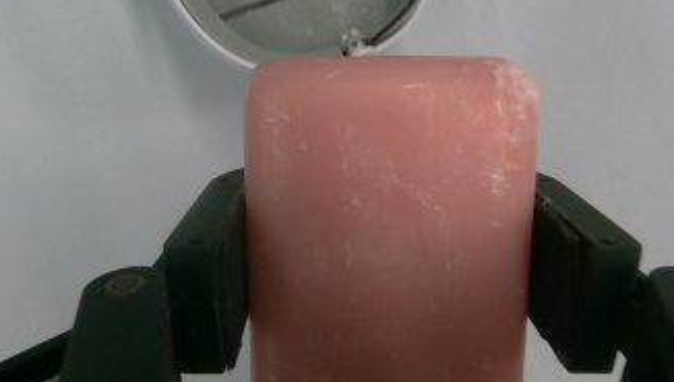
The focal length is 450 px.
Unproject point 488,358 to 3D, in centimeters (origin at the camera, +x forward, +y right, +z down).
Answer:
(8.1, 2.7, 3.0)

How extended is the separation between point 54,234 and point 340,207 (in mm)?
154

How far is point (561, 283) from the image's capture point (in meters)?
0.075

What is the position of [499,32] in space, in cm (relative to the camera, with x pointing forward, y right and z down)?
(18.8, 6.9, -6.8)

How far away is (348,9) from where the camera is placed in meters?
0.181

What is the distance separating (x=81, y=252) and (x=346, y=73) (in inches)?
6.09

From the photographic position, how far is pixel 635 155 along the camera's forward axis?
0.192 metres

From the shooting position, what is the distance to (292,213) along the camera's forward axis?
79mm

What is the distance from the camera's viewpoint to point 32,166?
0.180 meters

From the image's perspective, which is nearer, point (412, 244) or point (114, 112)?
point (412, 244)

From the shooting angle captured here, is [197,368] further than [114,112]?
No

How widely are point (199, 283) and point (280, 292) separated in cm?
1.7

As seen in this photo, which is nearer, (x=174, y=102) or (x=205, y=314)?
(x=205, y=314)

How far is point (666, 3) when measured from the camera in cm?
19.2

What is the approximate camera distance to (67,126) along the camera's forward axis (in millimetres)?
180

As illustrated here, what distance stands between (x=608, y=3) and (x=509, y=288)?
0.173 meters

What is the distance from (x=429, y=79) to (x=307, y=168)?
2.6cm

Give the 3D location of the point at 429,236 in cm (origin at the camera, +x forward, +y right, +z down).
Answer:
(7.7, 1.6, 0.8)

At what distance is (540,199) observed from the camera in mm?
84

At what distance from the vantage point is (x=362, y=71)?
0.076 m

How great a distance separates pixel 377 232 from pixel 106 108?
149 millimetres
